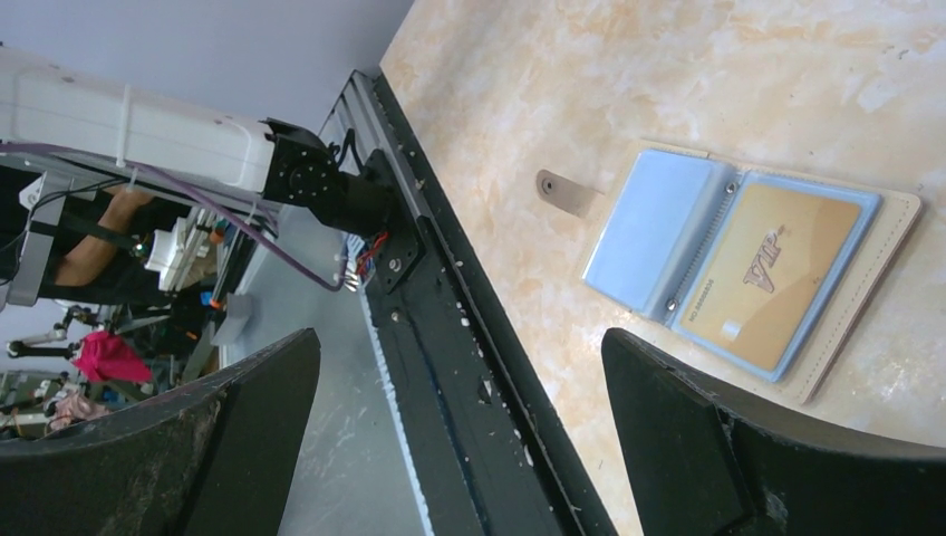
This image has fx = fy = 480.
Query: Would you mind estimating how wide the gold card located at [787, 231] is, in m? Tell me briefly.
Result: Just about 0.052 meters.
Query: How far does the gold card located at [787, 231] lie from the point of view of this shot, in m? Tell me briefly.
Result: Approximately 0.235 meters.
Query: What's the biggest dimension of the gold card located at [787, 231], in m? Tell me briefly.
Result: Approximately 0.085 meters.
